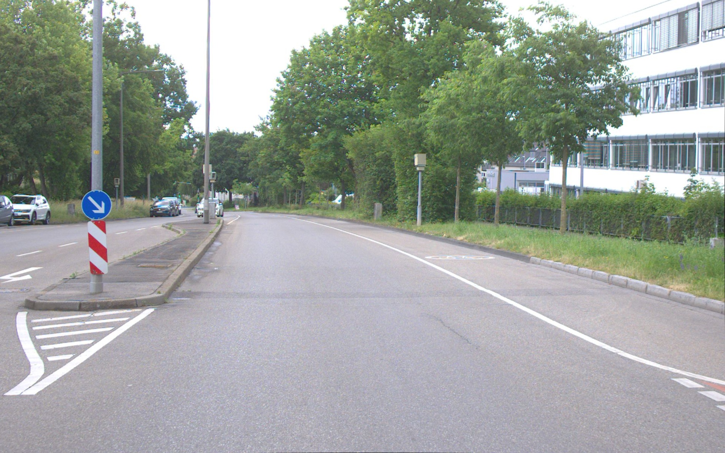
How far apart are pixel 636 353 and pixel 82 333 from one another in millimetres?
6063

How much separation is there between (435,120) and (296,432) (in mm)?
42178

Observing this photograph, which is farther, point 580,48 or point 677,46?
point 677,46

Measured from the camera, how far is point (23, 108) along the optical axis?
253 ft

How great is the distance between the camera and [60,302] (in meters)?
17.6

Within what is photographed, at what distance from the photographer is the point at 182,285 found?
20.1 m

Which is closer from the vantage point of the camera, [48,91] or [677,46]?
[48,91]

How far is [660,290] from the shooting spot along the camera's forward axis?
1905cm

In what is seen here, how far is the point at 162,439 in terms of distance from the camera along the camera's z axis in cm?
839

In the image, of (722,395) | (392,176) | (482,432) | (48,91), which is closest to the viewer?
(482,432)

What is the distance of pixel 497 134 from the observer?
4069cm

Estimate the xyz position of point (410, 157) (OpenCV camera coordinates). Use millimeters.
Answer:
(2141, -2739, 55367)

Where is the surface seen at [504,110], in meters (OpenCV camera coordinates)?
(4.51, -3.46, 40.40)

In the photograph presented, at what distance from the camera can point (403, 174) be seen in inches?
2596

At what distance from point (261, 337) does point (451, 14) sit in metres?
42.8

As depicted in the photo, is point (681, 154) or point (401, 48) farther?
point (681, 154)

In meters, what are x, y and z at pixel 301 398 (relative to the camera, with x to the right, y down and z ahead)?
(-0.45, 1.37, 10.11)

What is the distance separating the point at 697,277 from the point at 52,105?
5935 cm

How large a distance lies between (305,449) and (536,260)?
66.7 feet

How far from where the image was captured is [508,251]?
102 feet

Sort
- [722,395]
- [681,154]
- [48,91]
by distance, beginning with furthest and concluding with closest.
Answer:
1. [681,154]
2. [48,91]
3. [722,395]

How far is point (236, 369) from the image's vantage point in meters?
11.6

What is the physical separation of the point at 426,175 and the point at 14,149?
2760cm
